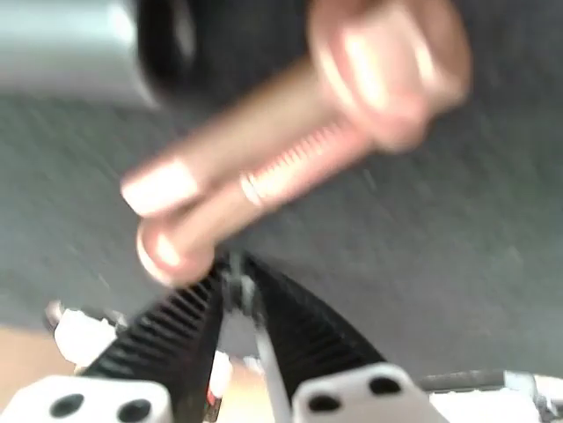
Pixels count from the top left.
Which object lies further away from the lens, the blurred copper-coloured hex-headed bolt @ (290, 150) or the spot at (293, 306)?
the spot at (293, 306)
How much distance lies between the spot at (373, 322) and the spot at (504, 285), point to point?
around 0.049 m
